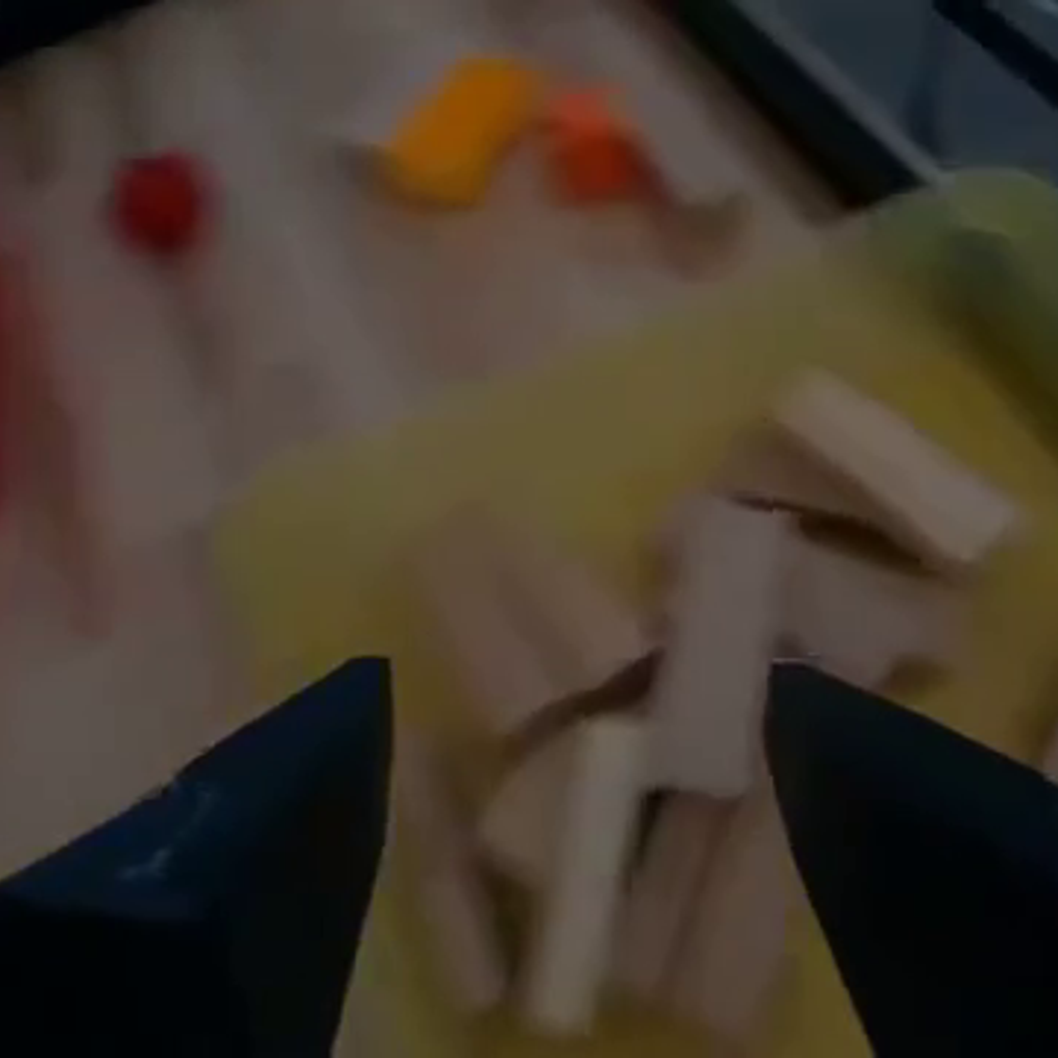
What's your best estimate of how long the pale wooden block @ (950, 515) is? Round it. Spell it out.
Seven centimetres
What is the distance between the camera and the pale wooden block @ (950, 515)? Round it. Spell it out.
Twenty-six centimetres
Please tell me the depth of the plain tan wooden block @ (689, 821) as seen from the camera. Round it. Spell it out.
Twenty-four centimetres
